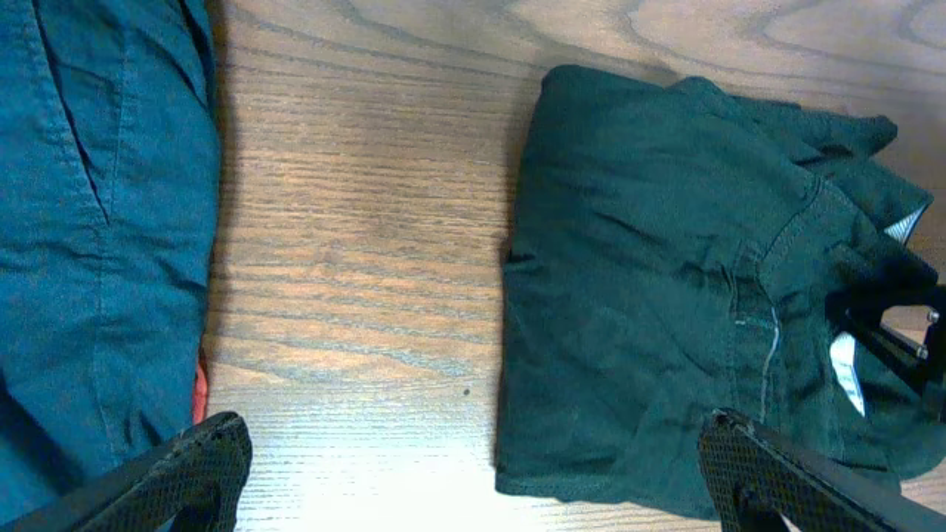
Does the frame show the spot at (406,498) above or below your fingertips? The spot at (406,498) appears below the fingertips in the frame.
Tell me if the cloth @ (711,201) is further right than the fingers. yes
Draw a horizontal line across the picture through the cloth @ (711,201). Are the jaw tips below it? Yes.
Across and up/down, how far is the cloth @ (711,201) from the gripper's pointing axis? Go 16.5 centimetres right and 3.4 centimetres down.
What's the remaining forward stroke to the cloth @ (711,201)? Close to 25.1 centimetres.
